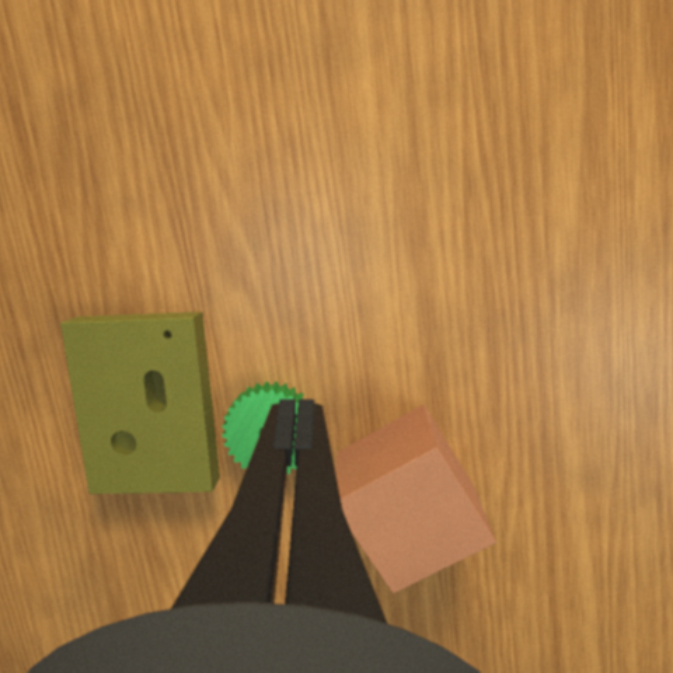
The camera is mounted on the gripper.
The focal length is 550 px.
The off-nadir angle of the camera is 14 degrees.
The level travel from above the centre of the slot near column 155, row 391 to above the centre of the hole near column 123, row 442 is 3.8 centimetres.
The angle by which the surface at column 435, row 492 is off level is 0 degrees.
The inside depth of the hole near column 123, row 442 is 0.6 centimetres.
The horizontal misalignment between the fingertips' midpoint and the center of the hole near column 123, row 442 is 13.8 centimetres.
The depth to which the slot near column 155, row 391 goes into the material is 1.4 centimetres.
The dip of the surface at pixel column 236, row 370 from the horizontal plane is 0 degrees.
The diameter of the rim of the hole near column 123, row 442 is 1.5 centimetres.
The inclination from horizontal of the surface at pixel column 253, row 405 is 0 degrees.
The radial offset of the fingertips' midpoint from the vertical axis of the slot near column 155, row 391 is 10.4 centimetres.
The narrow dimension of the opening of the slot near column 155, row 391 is 1.2 centimetres.
